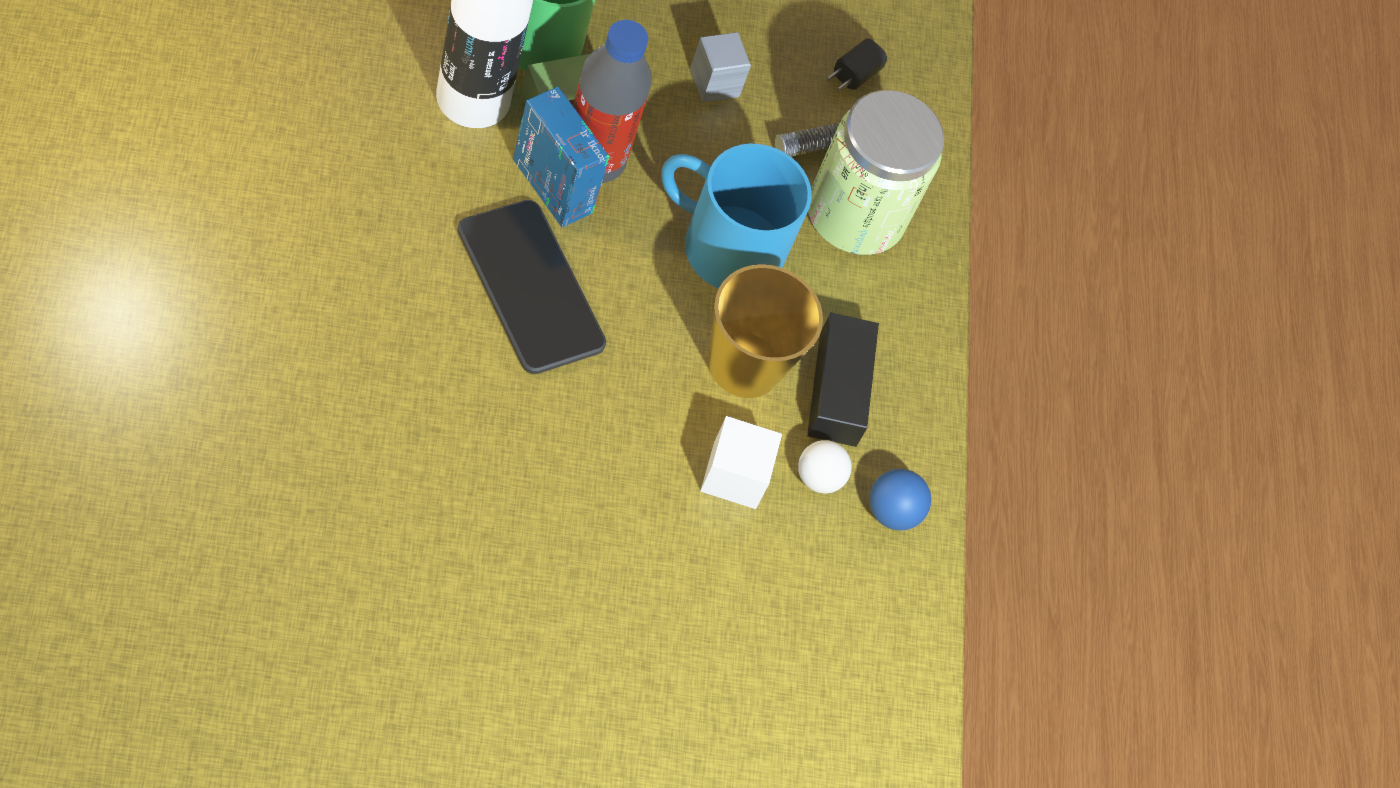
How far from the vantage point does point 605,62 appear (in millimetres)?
1672

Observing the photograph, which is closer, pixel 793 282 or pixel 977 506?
pixel 793 282

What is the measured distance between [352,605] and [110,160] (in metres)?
0.406

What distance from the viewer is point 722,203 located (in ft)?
5.862

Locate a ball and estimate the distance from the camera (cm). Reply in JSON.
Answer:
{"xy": [824, 466], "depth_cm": 166.1}

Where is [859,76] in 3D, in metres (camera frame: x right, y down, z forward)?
(0.132, -0.263, 1.858)

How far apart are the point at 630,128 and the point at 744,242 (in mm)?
129

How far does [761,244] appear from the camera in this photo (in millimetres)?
1698

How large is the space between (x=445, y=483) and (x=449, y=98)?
12.78 inches

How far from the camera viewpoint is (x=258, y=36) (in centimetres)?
178.4

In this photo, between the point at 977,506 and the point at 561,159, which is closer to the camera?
the point at 561,159

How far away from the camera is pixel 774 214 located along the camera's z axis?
1.781m

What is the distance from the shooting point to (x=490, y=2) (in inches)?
65.08

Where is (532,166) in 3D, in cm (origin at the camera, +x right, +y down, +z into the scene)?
(-13.1, -17.8, 175.1)

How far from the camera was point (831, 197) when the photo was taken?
1.755m

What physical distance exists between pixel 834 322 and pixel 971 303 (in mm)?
1024

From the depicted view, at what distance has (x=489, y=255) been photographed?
1.722 meters
